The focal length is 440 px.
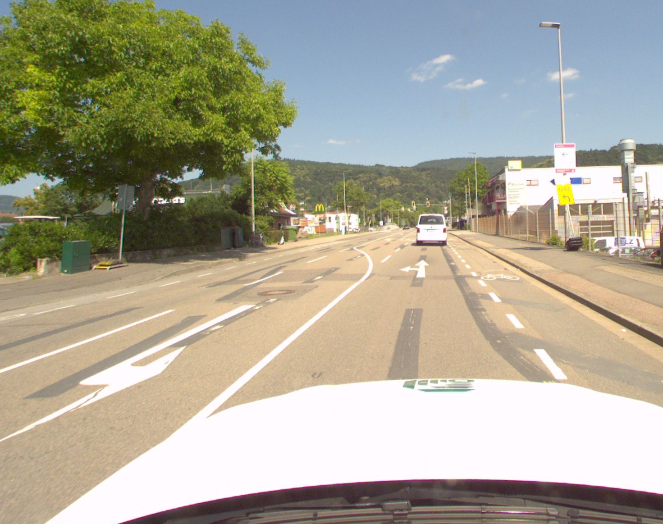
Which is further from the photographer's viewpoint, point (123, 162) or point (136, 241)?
point (136, 241)

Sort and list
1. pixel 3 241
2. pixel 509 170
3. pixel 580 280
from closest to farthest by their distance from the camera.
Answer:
pixel 580 280, pixel 3 241, pixel 509 170

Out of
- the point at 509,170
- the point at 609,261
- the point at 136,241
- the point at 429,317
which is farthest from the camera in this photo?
the point at 509,170

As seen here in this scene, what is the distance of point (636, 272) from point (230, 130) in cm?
1580

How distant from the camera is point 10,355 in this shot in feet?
23.5

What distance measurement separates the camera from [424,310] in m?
7.67

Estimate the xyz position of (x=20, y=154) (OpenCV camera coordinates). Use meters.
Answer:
(-13.83, -5.08, 23.66)

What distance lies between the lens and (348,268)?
51.8ft

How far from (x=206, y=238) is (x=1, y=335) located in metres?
17.5

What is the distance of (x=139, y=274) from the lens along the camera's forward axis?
17972 mm

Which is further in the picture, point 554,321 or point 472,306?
point 472,306

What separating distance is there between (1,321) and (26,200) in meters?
84.1

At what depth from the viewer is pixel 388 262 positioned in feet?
56.3

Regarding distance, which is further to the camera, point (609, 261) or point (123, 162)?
point (123, 162)

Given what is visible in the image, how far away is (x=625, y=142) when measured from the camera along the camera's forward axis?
3214 cm

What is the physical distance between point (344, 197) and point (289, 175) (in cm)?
3282

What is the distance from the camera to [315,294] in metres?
10.1

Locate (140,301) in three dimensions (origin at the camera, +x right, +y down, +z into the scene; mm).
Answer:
(-4247, 842, 11734)

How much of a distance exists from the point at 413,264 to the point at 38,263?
1204 centimetres

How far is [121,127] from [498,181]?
5361 cm

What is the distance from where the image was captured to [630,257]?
1107 centimetres

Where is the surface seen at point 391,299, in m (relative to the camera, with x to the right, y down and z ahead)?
(1.29, 0.76, 8.94)

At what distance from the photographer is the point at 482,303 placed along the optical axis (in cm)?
798
